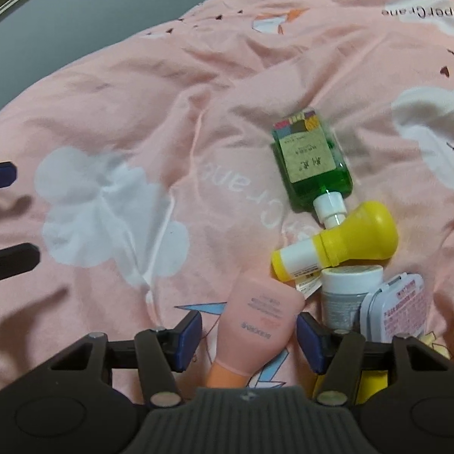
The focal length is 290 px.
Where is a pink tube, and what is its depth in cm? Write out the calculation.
Pixel: (258, 321)
Edge pixels: (218, 322), (281, 350)
Size in the image = √((281 − 218)² + (350 − 322)²) = 69 px
Physical size ≈ 3.5 cm
Distance = focal length × physical size / size in the image = 290 × 3.5 / 69 = 14.7 cm
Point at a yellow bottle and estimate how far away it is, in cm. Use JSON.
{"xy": [345, 237], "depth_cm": 16.7}
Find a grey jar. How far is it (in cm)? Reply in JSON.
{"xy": [341, 297], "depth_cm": 14.8}
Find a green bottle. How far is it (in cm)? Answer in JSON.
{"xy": [311, 161], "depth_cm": 20.0}
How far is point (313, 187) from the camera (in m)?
0.200
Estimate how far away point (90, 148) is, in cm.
19.8
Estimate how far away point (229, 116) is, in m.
0.231
